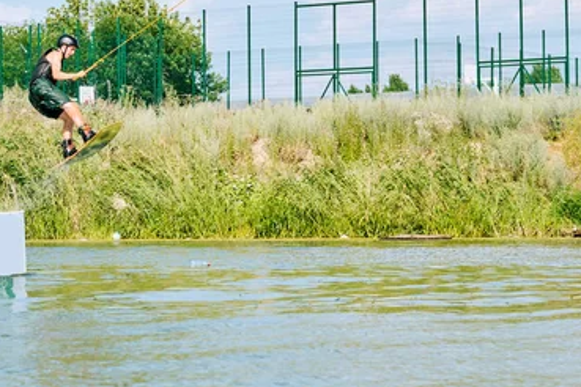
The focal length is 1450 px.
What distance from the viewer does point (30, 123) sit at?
32.4m

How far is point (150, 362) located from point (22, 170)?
20.0m

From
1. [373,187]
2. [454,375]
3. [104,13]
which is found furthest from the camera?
[104,13]

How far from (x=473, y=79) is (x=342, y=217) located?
57.5ft

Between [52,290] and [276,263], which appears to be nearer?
[52,290]

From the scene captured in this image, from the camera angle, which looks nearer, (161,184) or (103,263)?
(103,263)

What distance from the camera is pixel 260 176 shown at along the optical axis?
1184 inches

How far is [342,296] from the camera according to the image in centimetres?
1446

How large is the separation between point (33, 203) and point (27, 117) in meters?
5.20

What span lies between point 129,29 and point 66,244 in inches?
1087

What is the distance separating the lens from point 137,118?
32.1 metres

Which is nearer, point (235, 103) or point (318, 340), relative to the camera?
point (318, 340)

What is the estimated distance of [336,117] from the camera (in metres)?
31.5

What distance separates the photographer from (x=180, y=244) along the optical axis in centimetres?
2551

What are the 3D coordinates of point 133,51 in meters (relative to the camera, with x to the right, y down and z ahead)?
(-5.52, -4.99, 50.80)

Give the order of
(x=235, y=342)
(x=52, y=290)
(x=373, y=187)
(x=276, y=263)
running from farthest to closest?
(x=373, y=187) → (x=276, y=263) → (x=52, y=290) → (x=235, y=342)

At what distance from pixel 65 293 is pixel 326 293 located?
9.16 feet

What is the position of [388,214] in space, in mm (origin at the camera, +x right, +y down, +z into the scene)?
(1791, 390, 26674)

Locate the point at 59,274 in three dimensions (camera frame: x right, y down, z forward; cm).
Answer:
(-292, 102, 1834)

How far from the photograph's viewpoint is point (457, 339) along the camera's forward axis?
10.9m

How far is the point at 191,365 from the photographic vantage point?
9.52 meters

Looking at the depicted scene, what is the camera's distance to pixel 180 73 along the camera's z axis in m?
52.3

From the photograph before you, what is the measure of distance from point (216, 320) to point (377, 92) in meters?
26.2
